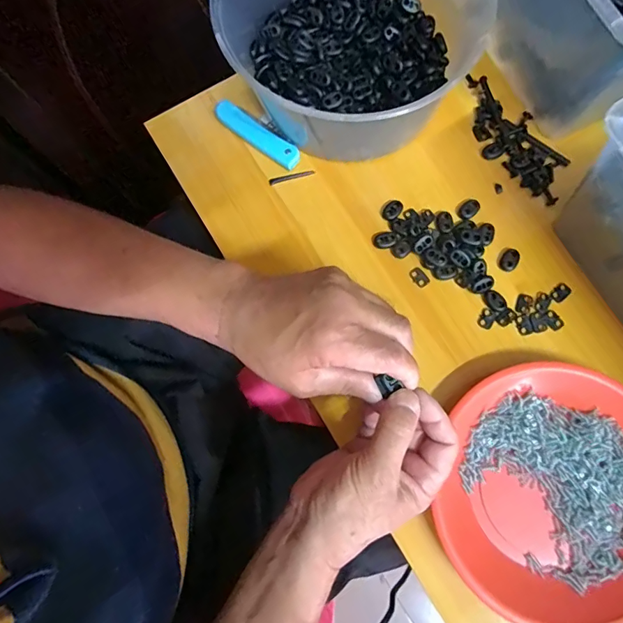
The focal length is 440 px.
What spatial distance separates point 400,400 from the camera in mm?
290

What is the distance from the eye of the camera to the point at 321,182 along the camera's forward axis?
42.3 centimetres

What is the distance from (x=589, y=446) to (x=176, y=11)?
61.6 centimetres

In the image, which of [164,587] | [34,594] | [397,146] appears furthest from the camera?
[397,146]

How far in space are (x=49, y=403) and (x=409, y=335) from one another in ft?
0.843

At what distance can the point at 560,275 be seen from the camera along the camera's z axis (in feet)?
1.277

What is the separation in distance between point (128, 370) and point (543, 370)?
38.0cm

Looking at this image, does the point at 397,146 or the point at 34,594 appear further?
the point at 397,146

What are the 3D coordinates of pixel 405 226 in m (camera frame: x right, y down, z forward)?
(0.088, -0.079, 0.404)

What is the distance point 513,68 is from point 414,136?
0.134 meters

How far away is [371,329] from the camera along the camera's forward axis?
10.54 inches

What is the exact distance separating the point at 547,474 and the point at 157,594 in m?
0.311

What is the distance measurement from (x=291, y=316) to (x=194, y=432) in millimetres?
220

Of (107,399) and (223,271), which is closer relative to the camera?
(223,271)

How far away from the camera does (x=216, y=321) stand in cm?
29.5

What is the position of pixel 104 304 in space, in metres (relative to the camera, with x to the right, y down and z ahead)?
(-0.151, -0.005, 0.331)

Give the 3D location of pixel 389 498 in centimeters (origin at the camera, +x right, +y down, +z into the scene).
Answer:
(4.9, 11.6, 26.8)

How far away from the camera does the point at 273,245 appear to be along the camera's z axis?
419 millimetres

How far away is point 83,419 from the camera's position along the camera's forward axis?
340 millimetres

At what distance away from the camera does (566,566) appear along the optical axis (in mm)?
333

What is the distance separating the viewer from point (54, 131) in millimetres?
543

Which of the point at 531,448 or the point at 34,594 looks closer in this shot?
the point at 34,594

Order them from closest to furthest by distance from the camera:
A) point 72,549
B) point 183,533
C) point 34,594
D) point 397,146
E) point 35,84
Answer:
1. point 34,594
2. point 72,549
3. point 183,533
4. point 397,146
5. point 35,84
